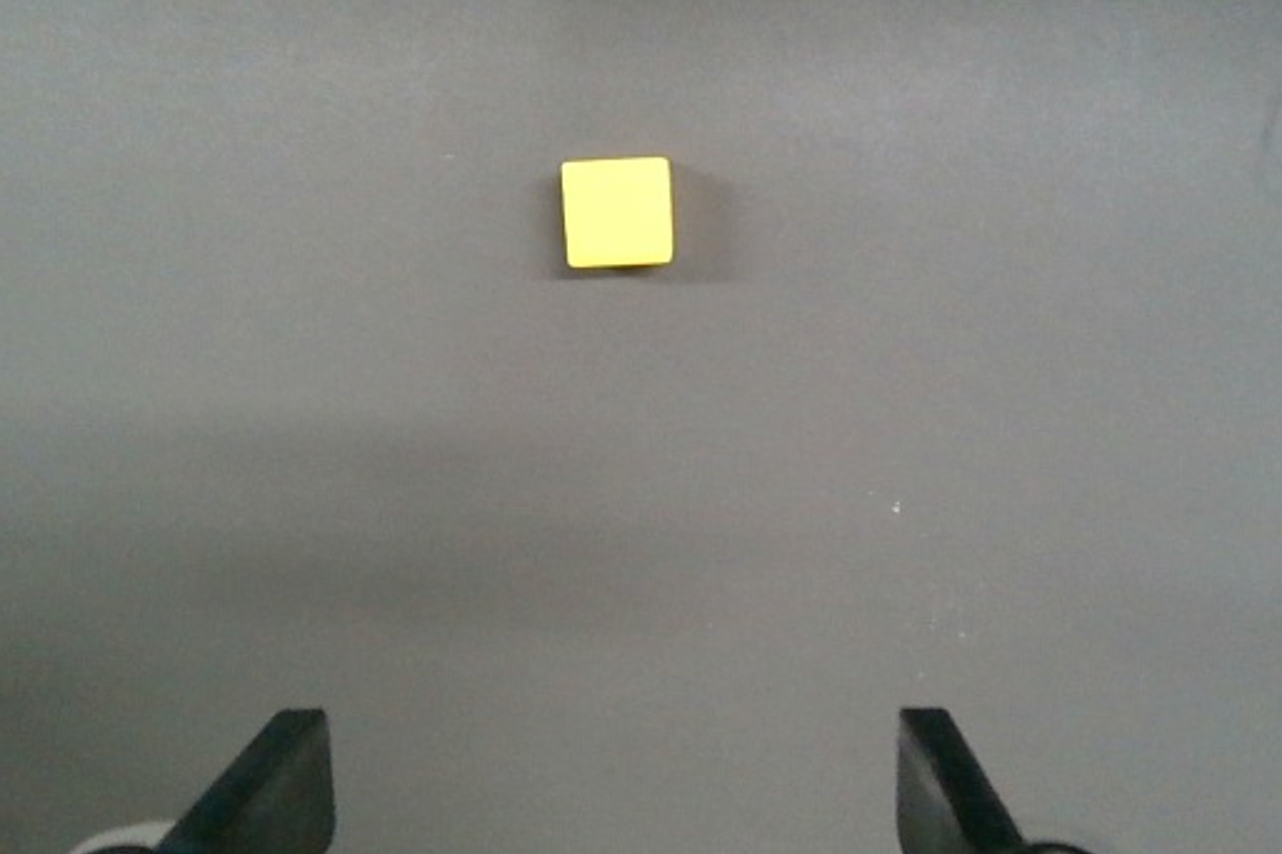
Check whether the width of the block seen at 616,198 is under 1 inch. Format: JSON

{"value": false}

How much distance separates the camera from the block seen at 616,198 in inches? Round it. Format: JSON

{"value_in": 18}

